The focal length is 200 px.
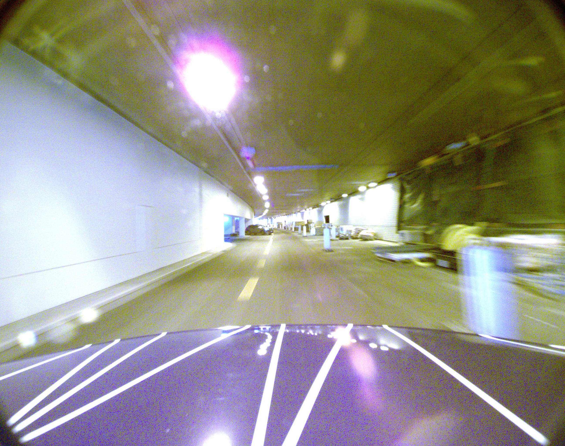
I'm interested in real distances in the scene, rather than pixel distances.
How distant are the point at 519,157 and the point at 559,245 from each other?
9.42 ft

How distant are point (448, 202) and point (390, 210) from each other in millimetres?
4746

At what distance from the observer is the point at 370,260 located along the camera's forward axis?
8306mm

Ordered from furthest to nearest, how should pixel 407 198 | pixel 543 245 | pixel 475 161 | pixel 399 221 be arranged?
pixel 399 221 → pixel 407 198 → pixel 475 161 → pixel 543 245

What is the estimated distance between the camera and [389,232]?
13680 mm

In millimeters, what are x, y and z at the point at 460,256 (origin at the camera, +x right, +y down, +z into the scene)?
(6178, 1107, 6930)

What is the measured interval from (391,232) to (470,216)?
5.65m

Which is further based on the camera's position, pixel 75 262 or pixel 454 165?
pixel 454 165

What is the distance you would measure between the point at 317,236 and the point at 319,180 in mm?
10224

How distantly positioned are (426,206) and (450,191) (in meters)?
1.47

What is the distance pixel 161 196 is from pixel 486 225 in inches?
462

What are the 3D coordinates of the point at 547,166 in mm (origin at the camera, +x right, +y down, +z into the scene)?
(7417, -1648, 5570)

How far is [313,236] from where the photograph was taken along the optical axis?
22.6 m

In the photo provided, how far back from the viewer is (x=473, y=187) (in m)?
7.76

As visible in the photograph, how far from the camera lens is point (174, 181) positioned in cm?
781

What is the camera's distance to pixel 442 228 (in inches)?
363

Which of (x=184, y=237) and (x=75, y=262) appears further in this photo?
(x=184, y=237)

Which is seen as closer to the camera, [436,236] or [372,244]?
[436,236]

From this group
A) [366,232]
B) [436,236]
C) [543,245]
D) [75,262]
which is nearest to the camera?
[75,262]

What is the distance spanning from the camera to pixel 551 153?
18.1 ft

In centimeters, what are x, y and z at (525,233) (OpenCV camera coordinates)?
(746, 25, 613)

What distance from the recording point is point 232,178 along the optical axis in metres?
11.8

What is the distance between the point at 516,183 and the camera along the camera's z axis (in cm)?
633
